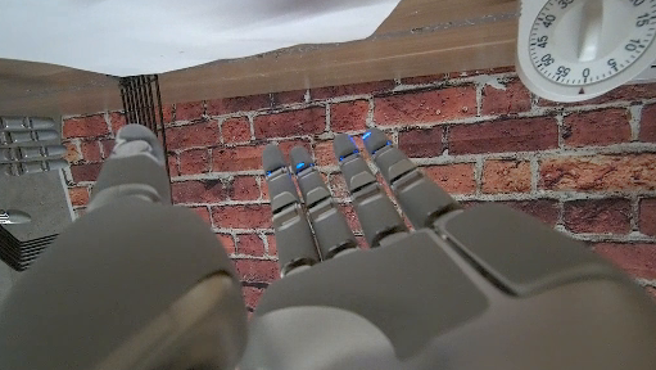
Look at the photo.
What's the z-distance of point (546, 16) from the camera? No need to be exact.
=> roughly 21 centimeters
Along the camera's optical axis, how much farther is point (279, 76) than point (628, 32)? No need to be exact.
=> roughly 30 centimeters
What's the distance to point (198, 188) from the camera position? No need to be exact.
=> roughly 74 centimeters
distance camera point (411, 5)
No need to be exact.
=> roughly 27 centimeters
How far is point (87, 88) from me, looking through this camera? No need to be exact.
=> roughly 48 centimeters
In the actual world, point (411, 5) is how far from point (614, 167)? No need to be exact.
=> roughly 53 centimeters
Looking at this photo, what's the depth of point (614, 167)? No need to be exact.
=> roughly 55 centimeters
